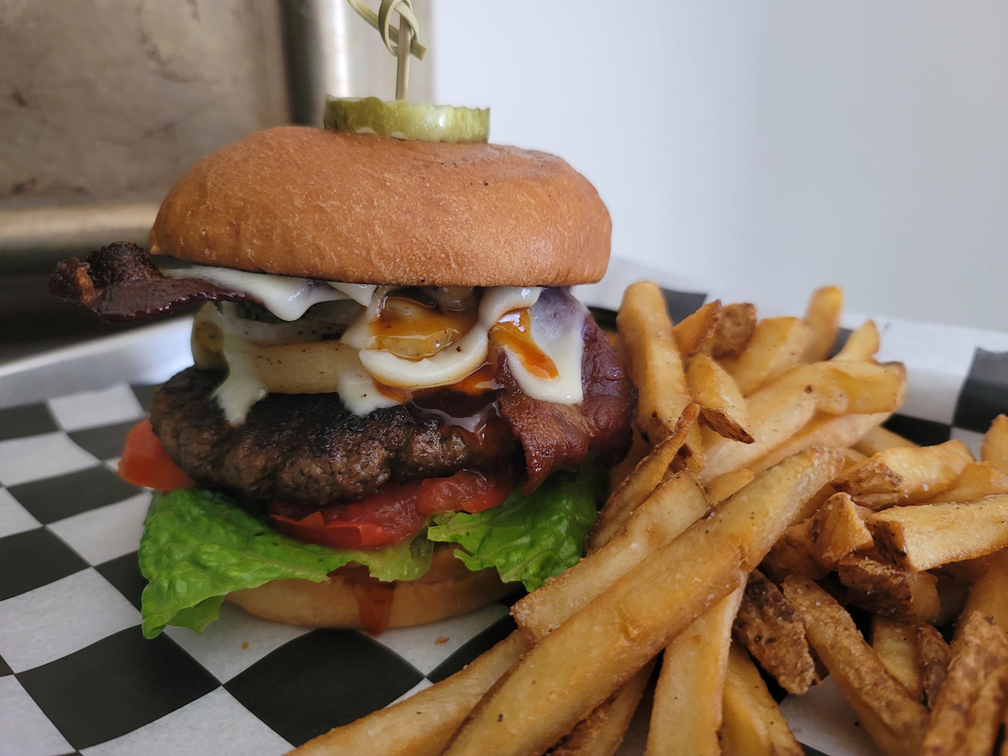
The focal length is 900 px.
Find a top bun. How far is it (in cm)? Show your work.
Position in the image: (388, 211)
Edge pixels: (166, 203), (610, 223)
Size in the image = √((610 − 166)² + (223 − 203)²) = 444 px
True size ≈ 10.5 cm
Distance = focal length × true size ÷ size in the image = 900 × 10.5 ÷ 444 = 21.3 cm
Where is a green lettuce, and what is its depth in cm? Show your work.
Position in the image: (236, 558)
Edge pixels: (139, 558), (431, 552)
Size in the image = √((431 − 139)² + (558 − 552)²) = 292 px
True size ≈ 7.0 cm
Distance = focal length × true size ÷ size in the image = 900 × 7.0 ÷ 292 = 21.6 cm
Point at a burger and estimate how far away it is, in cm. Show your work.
Position in the image: (369, 377)
Edge pixels: (143, 603), (575, 172)
Size in the image = √((575 − 143)² + (603 − 172)²) = 610 px
True size ≈ 15.2 cm
Distance = focal length × true size ÷ size in the image = 900 × 15.2 ÷ 610 = 22.4 cm
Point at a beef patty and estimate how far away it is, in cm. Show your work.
Position in the image: (310, 444)
Edge pixels: (156, 431), (507, 456)
Size in the image = √((507 − 156)² + (456 − 431)²) = 352 px
True size ≈ 8.7 cm
Distance = focal length × true size ÷ size in the image = 900 × 8.7 ÷ 352 = 22.2 cm
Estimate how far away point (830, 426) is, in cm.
23.8
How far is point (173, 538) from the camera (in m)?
0.220
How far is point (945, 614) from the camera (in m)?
0.217
